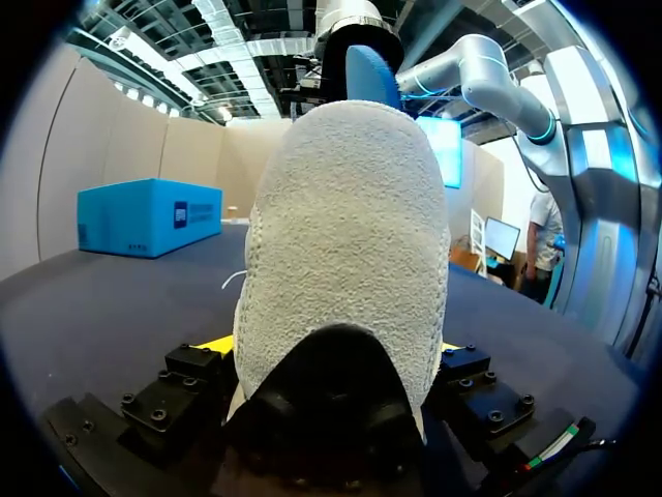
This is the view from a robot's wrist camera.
Give the depth of the surface at column 499, row 157 relative to the camera.
Answer:
2.31 m
Quick one: the surface at column 362, row 198 nearer the lens than the surface at column 183, row 136? Yes or no?
Answer:
yes
Along the viewing direction, how far away is the surface at column 271, row 140?
Answer:
2.21 m
